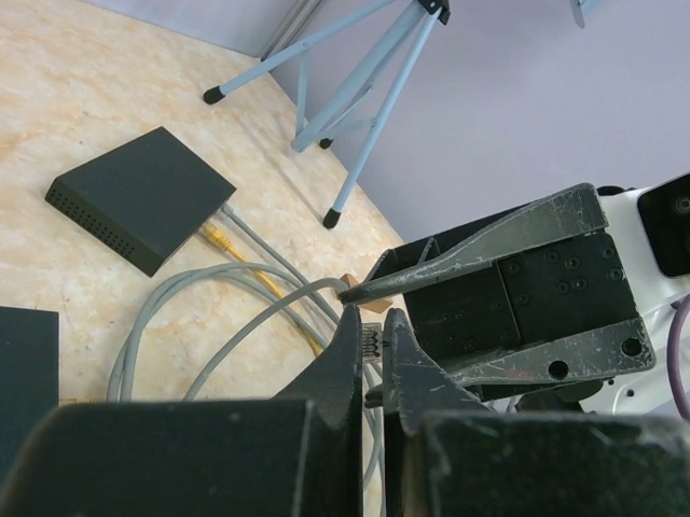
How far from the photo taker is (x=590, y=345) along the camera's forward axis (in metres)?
0.181

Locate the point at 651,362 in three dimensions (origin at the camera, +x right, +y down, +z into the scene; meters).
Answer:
(0.123, 0.042, 0.178)

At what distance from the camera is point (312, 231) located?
2.050 feet

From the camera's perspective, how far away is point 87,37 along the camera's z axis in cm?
55.8

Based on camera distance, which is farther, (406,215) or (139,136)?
(406,215)

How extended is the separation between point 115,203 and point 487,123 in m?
0.599

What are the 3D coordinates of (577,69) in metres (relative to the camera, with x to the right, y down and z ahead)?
(0.360, -0.293, 0.692)

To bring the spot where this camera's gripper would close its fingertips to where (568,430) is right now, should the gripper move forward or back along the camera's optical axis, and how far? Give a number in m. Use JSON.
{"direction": "back", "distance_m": 0.117}

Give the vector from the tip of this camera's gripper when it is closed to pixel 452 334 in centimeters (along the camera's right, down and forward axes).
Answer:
(4.1, 1.7, 7.0)

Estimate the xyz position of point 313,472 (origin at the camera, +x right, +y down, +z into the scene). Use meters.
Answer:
(-0.002, 0.016, 0.035)

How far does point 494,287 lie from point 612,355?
2.22 inches

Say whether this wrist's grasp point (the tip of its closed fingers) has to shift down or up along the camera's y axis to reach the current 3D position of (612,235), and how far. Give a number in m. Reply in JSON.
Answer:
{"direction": "up", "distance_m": 0.030}

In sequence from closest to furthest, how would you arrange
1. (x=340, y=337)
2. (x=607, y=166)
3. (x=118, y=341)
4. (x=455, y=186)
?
1. (x=340, y=337)
2. (x=118, y=341)
3. (x=607, y=166)
4. (x=455, y=186)

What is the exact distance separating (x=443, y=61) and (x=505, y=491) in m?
0.852

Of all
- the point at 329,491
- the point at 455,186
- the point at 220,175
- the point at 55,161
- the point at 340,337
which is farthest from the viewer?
the point at 455,186

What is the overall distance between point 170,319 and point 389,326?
0.304 meters

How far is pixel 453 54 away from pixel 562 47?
0.174m

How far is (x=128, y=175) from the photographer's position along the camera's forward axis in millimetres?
420

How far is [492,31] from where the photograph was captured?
2.435ft

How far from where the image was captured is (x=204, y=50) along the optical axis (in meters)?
0.754

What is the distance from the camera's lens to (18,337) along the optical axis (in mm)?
277

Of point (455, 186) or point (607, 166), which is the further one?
point (455, 186)

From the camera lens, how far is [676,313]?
322mm

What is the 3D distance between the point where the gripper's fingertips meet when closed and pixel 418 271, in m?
0.034

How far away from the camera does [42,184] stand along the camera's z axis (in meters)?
0.386

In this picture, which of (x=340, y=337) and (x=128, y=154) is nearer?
(x=340, y=337)

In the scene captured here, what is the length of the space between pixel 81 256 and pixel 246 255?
0.164 meters
